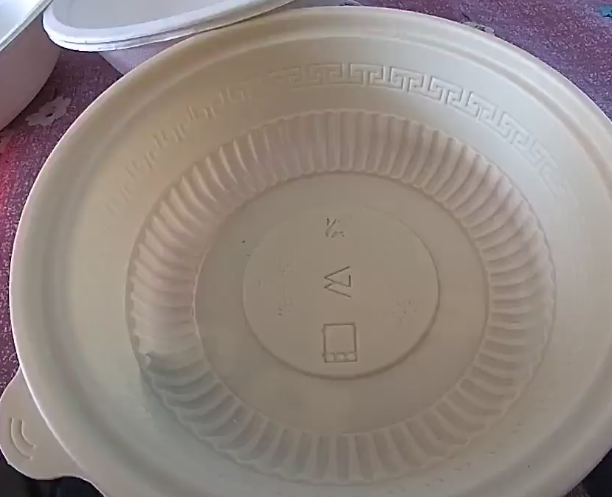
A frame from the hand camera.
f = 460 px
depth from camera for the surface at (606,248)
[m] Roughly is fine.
0.09 metres
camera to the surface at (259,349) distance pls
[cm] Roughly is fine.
12 centimetres
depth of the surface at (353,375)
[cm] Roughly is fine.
12 centimetres
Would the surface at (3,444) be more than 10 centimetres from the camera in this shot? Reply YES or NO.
NO
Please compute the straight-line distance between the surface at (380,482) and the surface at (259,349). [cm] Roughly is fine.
5 centimetres
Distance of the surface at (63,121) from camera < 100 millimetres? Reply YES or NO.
NO
